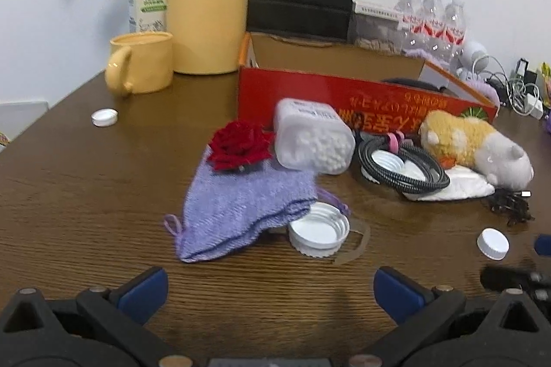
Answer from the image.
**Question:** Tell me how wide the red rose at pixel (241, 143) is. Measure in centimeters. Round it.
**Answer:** 5 cm

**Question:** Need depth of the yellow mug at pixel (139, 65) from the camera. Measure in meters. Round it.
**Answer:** 0.40 m

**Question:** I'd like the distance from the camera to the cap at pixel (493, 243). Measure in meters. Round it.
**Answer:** 0.22 m

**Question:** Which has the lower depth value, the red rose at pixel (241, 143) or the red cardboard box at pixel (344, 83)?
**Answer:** The red rose

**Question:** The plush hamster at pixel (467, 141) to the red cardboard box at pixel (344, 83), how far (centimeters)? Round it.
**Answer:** 15 cm

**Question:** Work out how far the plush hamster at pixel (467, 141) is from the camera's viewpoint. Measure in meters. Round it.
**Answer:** 0.30 m

